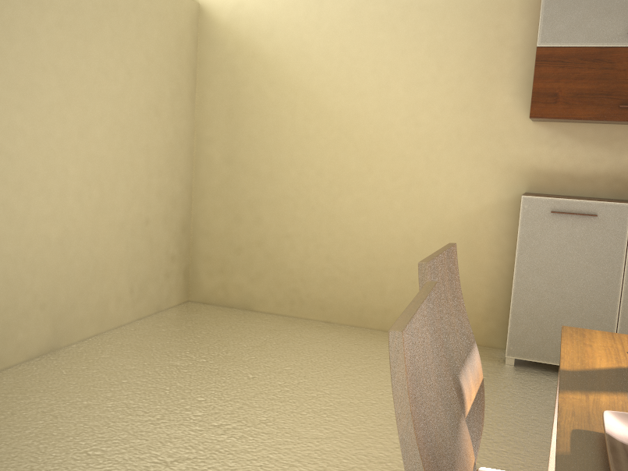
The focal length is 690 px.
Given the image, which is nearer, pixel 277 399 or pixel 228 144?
pixel 277 399

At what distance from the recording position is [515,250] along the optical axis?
441 centimetres

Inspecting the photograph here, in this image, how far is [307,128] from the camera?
15.7 ft

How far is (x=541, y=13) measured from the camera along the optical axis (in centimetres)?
390

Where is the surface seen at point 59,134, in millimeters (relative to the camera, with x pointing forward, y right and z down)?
(3729, -1387, -551)

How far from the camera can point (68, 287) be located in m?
3.92

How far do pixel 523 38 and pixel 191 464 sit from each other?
125 inches

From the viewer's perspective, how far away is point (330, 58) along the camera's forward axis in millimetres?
4692

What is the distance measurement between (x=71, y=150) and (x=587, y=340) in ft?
9.87

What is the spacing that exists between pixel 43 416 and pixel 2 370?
0.68 metres

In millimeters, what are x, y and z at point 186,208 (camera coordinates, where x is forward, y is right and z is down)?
(5089, -947, -199)

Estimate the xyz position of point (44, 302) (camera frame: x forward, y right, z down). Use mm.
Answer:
(3745, -1478, 366)

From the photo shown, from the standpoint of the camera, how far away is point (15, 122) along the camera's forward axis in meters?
3.42

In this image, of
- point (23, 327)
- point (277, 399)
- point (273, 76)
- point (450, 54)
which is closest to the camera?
point (277, 399)

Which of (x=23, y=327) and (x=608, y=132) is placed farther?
(x=608, y=132)

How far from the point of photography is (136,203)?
14.7 feet

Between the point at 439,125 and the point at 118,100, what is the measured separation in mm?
2029

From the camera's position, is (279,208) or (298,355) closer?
(298,355)

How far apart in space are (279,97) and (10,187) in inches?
80.5

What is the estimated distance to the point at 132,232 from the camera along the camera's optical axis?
14.7ft

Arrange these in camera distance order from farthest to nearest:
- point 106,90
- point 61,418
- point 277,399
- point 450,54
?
point 450,54
point 106,90
point 277,399
point 61,418

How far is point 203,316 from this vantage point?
483 cm

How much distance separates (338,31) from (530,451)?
2940 millimetres
